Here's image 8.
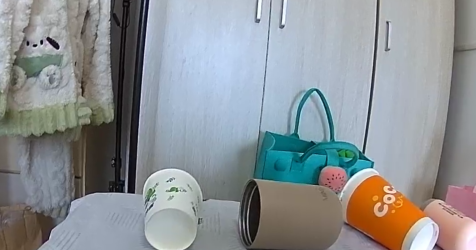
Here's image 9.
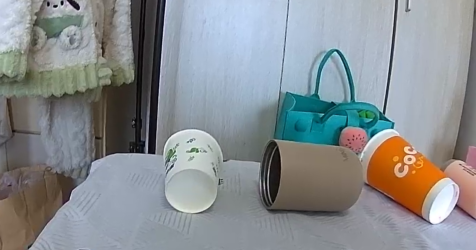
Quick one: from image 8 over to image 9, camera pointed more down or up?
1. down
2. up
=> 1
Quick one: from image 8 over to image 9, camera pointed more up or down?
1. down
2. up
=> 1
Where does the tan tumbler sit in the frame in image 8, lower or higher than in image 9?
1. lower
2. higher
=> 1
